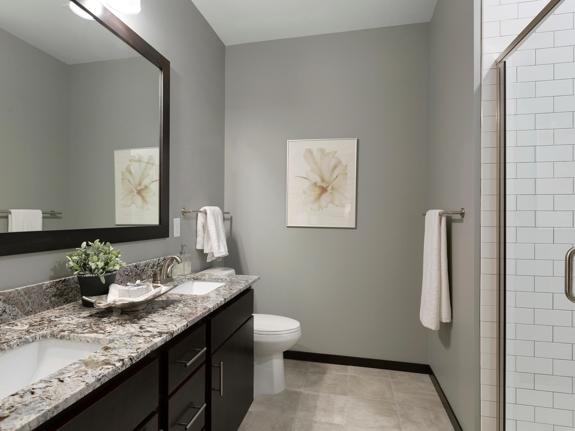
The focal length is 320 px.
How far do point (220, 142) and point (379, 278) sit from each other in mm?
1670

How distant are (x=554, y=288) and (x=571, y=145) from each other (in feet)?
1.77

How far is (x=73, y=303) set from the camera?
1.21m

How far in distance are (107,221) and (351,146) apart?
70.5 inches

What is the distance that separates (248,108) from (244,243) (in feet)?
3.75

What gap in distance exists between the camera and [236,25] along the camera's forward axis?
2.46 meters

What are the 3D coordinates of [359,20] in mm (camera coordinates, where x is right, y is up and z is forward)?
(531, 1438, 2410)

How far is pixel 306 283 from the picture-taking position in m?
2.64

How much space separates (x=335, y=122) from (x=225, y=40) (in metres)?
1.15

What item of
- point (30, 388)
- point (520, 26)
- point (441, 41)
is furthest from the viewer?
point (441, 41)

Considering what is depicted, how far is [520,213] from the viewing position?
1430 millimetres

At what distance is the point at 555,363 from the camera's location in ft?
4.20

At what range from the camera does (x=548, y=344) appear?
1309 millimetres

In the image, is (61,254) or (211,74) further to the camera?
(211,74)

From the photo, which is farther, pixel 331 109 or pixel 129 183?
pixel 331 109

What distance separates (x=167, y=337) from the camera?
0.94 metres

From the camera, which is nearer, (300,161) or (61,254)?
(61,254)

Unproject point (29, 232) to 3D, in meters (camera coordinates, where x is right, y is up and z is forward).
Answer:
(-0.88, -0.06, 1.08)

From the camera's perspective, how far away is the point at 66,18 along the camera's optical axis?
123 cm

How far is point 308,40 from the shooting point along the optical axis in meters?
2.61

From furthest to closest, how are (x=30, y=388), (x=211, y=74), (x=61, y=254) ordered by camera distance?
(x=211, y=74) > (x=61, y=254) > (x=30, y=388)

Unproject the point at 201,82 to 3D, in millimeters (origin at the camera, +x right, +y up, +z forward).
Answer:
(-617, 952, 2308)

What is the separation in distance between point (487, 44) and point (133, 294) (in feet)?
6.25
